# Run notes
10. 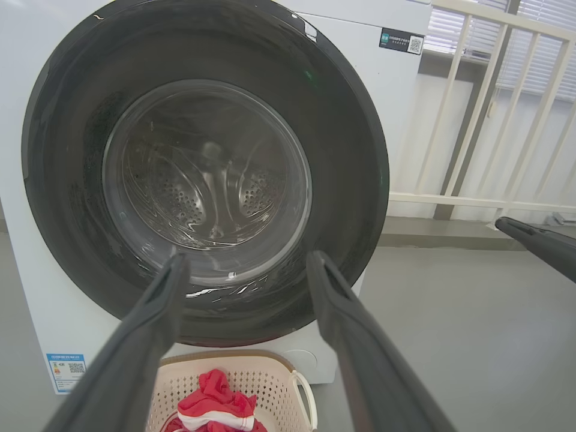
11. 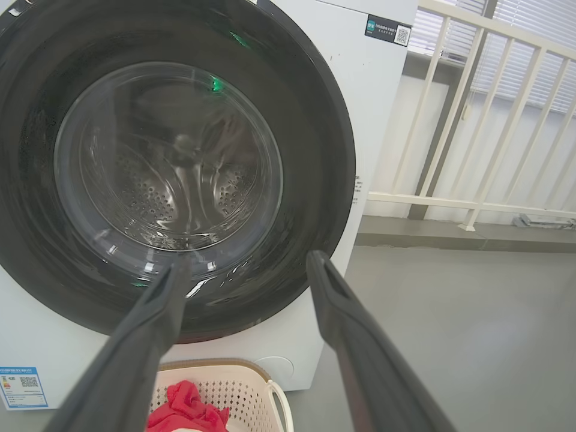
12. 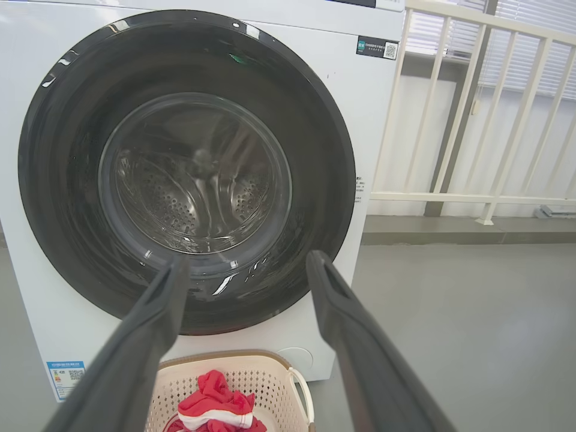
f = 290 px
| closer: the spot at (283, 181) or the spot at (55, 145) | the spot at (55, 145) |
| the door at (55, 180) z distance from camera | 37.2 cm |
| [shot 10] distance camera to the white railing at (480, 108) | 165.5 cm |
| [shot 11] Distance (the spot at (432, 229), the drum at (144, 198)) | 167.6 cm |
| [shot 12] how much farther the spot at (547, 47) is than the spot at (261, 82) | 115.7 cm |
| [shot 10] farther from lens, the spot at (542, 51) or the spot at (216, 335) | the spot at (542, 51) |
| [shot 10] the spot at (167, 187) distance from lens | 46.7 cm |
